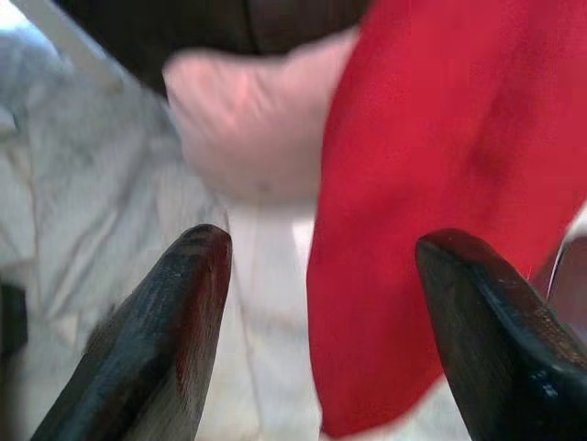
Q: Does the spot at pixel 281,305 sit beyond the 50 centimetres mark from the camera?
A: Yes
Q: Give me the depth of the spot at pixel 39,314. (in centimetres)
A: 78 centimetres
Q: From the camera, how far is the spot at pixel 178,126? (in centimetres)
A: 54 centimetres
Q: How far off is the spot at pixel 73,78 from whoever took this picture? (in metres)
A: 0.89 metres
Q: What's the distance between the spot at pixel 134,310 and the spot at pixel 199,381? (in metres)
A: 0.02 metres
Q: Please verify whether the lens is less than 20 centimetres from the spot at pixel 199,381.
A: Yes
